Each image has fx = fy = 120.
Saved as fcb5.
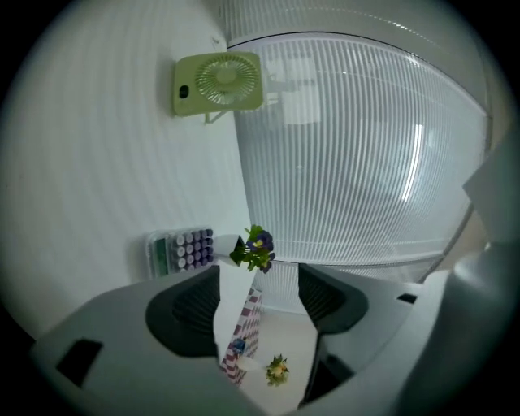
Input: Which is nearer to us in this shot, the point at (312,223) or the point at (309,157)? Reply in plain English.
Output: In this photo, of the point at (312,223) and the point at (309,157), the one closer to the camera is the point at (309,157).
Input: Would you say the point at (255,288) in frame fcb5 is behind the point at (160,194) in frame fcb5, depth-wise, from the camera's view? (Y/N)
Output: Y
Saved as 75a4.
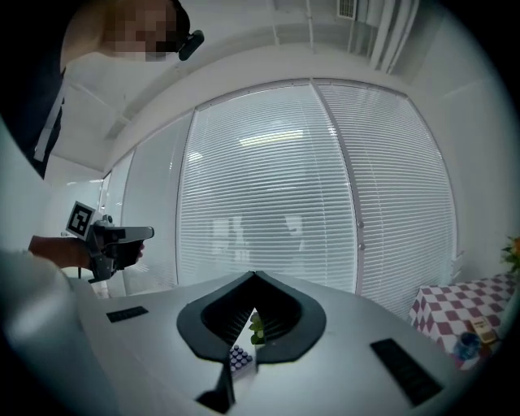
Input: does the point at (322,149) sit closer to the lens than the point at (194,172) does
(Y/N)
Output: Y
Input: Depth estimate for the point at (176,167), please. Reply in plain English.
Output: In camera coordinates, the point at (176,167) has a depth of 798 millimeters.
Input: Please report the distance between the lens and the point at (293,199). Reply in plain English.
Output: Looking through the camera, the point at (293,199) is about 591 millimeters away.
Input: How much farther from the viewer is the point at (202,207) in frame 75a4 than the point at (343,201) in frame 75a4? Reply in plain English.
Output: Behind the point at (343,201) in frame 75a4, at a greater camera distance, sits the point at (202,207) in frame 75a4, by 168 millimeters.
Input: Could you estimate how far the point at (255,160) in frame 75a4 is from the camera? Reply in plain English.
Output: The point at (255,160) in frame 75a4 has a depth from the camera of 662 millimeters.
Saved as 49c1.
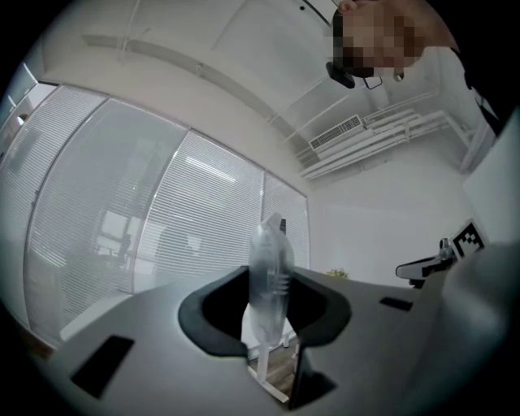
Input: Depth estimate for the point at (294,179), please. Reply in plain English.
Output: The distance from the camera to the point at (294,179) is 1981 millimeters.
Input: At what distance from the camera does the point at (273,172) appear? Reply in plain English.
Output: The camera depth at the point at (273,172) is 1641 millimeters.
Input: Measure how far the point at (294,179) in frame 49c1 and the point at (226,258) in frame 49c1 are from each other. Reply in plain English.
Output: The estimated distance from the point at (226,258) in frame 49c1 to the point at (294,179) in frame 49c1 is 1600 millimeters.
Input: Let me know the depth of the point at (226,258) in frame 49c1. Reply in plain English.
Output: Relative to the camera, the point at (226,258) in frame 49c1 sits at a depth of 998 millimeters.
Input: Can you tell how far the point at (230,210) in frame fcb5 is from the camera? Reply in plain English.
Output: The z-distance from the camera to the point at (230,210) in frame fcb5 is 416 millimeters.
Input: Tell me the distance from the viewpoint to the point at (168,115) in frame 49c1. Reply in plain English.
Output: From the look of it, the point at (168,115) in frame 49c1 is 832 millimeters from the camera.
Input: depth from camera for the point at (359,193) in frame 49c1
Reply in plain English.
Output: The camera depth at the point at (359,193) in frame 49c1 is 1689 millimeters.
